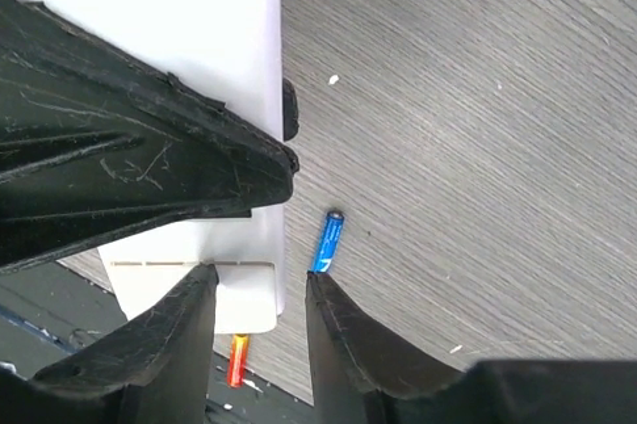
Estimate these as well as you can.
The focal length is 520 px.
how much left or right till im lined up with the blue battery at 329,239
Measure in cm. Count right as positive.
+3.6
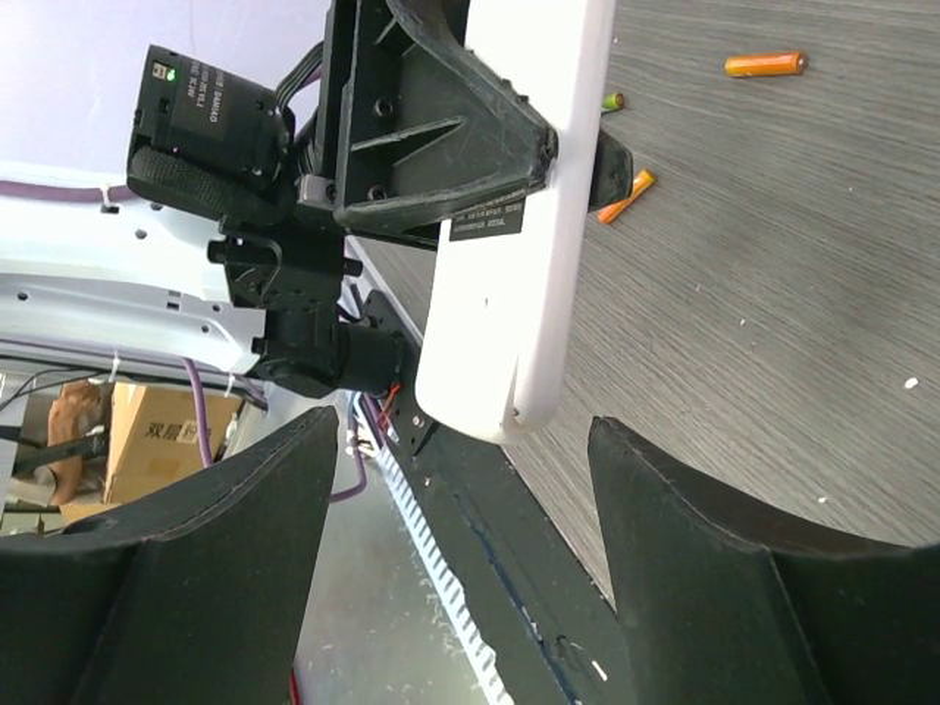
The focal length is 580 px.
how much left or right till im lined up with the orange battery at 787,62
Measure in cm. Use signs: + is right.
+16.5
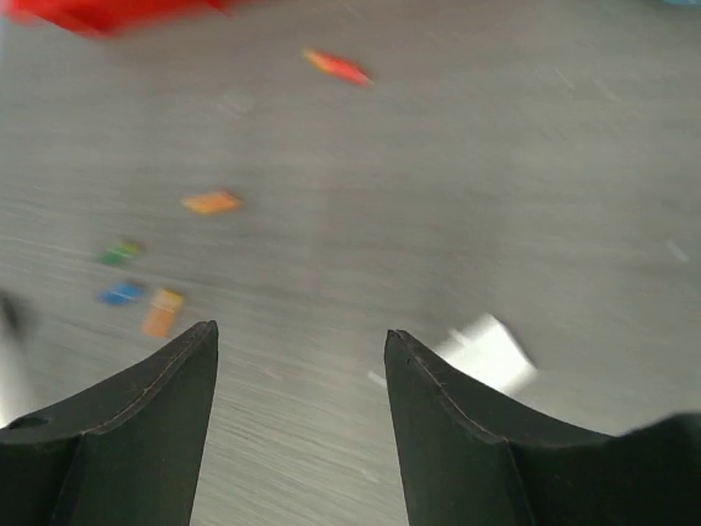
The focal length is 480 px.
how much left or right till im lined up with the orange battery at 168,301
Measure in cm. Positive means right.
-11.8
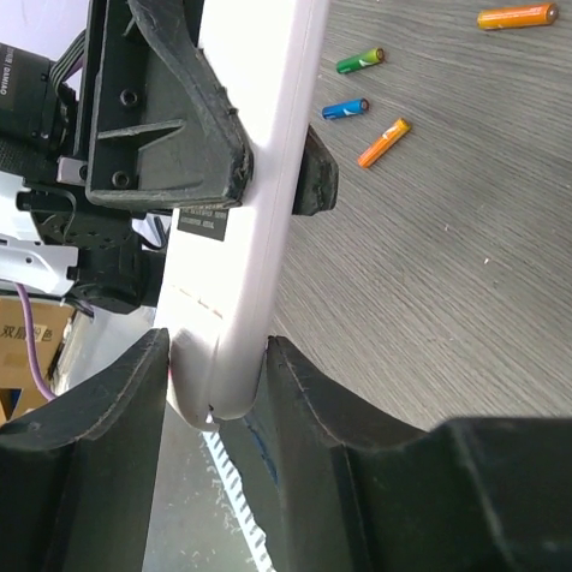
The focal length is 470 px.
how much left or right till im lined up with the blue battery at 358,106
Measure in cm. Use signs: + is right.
+10.3
